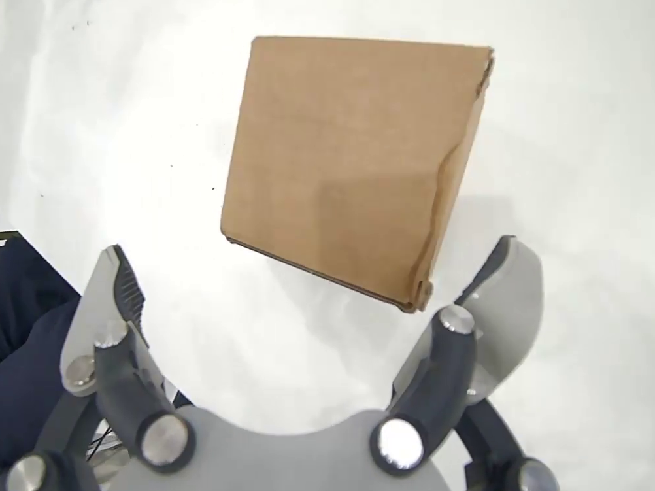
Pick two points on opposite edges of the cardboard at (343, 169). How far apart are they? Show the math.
Real span ≈ 8.2 cm
Opposite edges: (317, 274), (376, 41)
Span in the image = √((376 - 317)² + (274 - 41)²) = 240 px
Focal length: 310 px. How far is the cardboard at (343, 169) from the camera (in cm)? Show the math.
Depth = focal length × real span / span in the image = 310 × 8.2 / 240 = 10.6 cm
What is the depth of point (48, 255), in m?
0.329
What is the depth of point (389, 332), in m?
0.188
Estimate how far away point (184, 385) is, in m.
0.271
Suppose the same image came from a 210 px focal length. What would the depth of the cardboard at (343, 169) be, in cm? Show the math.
Depth = focal length × real span / span in the image = 210 × 8.2 / 240 = 7.2 cm
